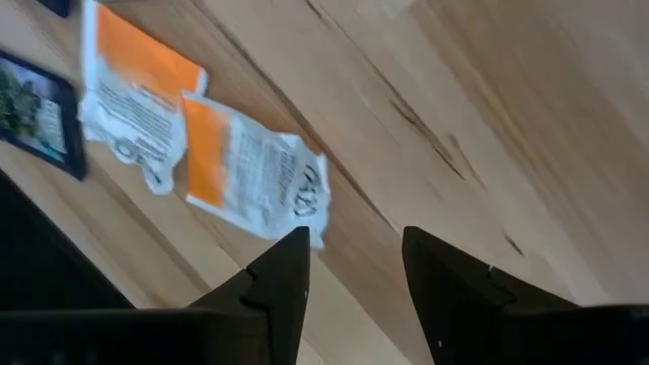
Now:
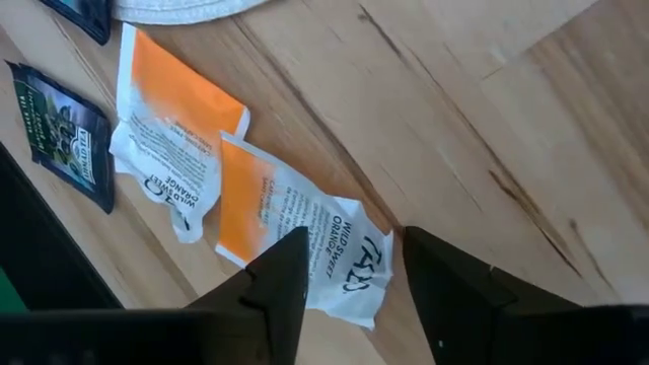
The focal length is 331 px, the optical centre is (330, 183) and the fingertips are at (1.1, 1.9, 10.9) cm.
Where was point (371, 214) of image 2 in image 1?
[307, 143]
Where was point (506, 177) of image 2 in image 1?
[404, 107]
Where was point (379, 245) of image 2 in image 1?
[317, 170]
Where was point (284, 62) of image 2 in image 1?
[231, 27]
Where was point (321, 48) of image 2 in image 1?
[259, 13]
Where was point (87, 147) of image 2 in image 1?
[55, 118]
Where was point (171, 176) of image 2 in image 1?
[141, 137]
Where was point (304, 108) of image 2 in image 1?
[251, 65]
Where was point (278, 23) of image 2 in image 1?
out of view
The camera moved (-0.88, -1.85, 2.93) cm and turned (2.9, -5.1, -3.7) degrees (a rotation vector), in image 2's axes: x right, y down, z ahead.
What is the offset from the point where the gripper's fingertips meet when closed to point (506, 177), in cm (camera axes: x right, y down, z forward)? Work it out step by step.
In image 1: (404, 107)
Lens distortion: small
With the camera's turn undone = (404, 107) rotated by (-2.9, 5.1, 3.7) degrees = (439, 129)
Disparity in x = 439 - 506 = -67 px
Pixels from centre = 439 - 330 = 109 px
Depth = (focal length * move right - pixels from centre * move ahead) / disparity = (331 * (-0.88) - 109 * 2.93) / (-67) = (-291.28 - 319.37) / (-67) = -610.65 / (-67) = 9.1 cm
Right of the camera = (x - centre x) * depth / focal length = (506 - 330) * 9.1 / 331 = 4.8 cm
Down from the camera = (y - centre y) * depth / focal length = (177 - 183) * 9.1 / 331 = -0.2 cm
Offset = (right, down, depth) - fingertips = (4.8, -0.2, 9.1) - (1.1, 1.9, 10.9) = (3.7, -2.1, -1.8) cm
Would the fingertips close on that exact spot? no
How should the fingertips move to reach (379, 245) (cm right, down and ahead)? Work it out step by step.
In image 1: (317, 170)
Lens distortion: small
With the camera's turn undone = (317, 170) rotated by (-2.9, 5.1, 3.7) degrees = (347, 187)
Disparity in y = 187 - 245 = -58 px
Pixels from centre = 187 - 183 = 4 px
Depth = (focal length * move down - pixels from centre * move ahead) / disparity = (331 * (-1.85) - 4 * 2.93) / (-58) = (-612.35 - 11.72) / (-58) = -624.07 / (-58) = 10.8 cm
Right of the camera = (x - centre x) * depth / focal length = (379 - 330) * 10.8 / 331 = 1.6 cm
Down from the camera = (y - centre y) * depth / focal length = (245 - 183) * 10.8 / 331 = 2.0 cm
Offset = (right, down, depth) - fingertips = (1.6, 2.0, 10.8) - (1.1, 1.9, 10.9) = (0.5, 0.1, -0.1) cm
Would the fingertips close on that exact spot? yes
